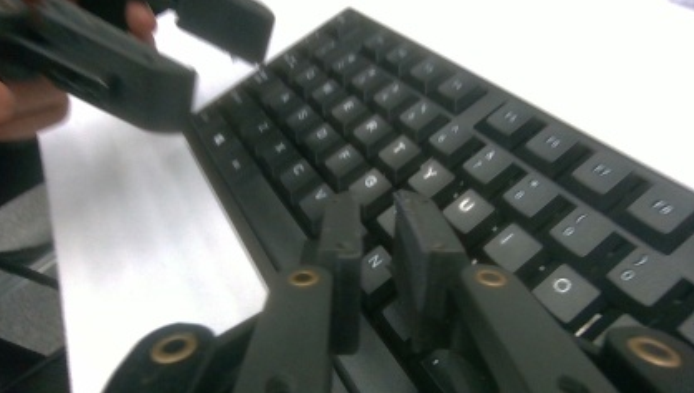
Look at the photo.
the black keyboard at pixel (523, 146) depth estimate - 5.3 in.
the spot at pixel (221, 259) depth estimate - 6.6 in.
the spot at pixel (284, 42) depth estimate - 10.1 in.
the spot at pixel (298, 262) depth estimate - 4.8 in.
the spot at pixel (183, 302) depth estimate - 6.3 in.
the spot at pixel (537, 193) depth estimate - 4.8 in.
